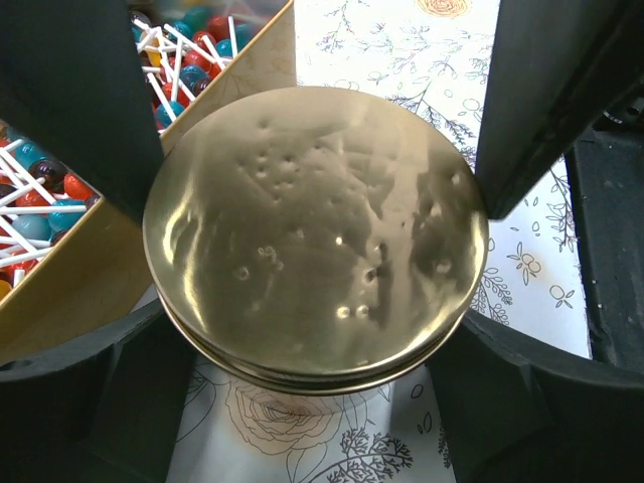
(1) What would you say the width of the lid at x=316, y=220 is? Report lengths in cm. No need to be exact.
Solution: 8
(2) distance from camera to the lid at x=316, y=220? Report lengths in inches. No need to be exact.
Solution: 4
